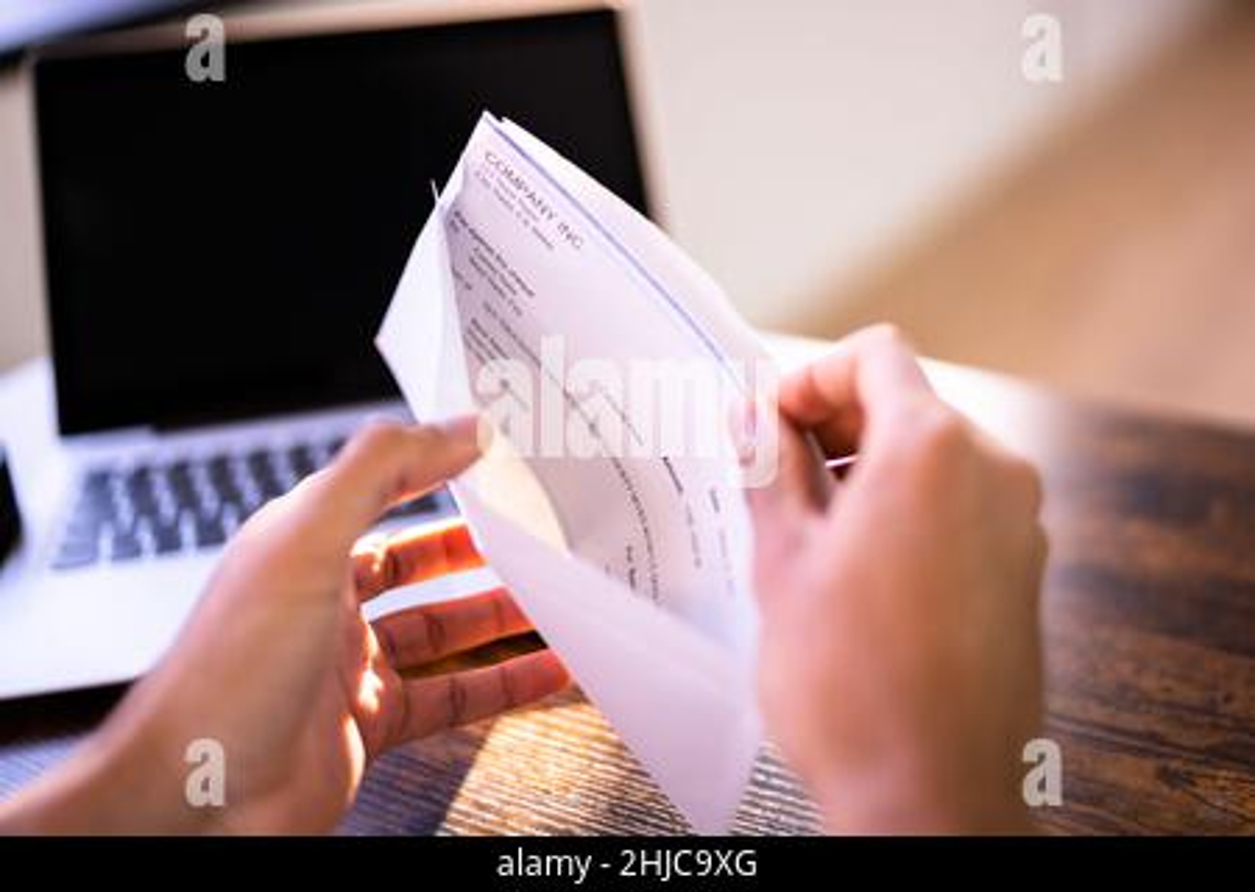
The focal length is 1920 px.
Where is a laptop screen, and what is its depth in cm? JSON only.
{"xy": [283, 202], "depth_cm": 86.7}
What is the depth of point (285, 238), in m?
0.868
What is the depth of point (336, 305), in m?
0.878
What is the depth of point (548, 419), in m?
0.557
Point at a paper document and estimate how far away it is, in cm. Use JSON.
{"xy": [598, 444], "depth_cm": 55.3}
